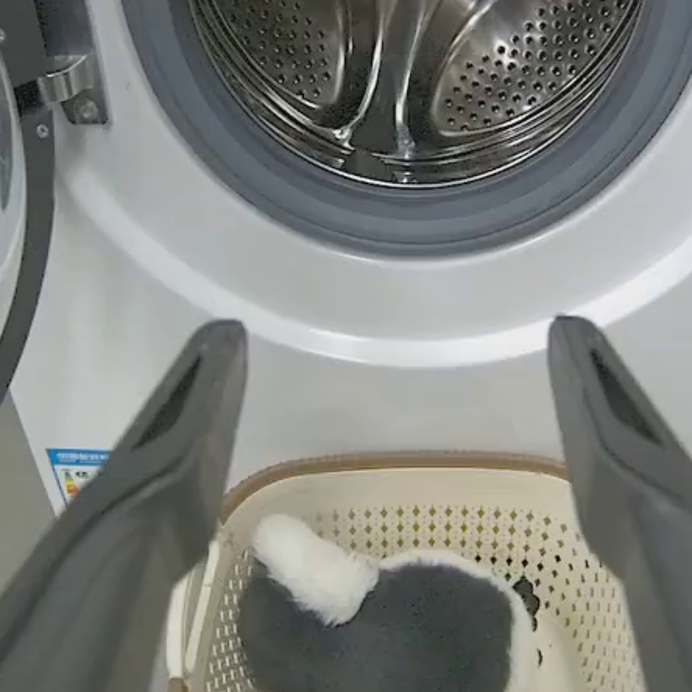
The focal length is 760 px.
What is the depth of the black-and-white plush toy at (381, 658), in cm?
52.9
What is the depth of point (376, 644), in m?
0.491
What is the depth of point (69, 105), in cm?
47.2
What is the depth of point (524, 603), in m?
0.534
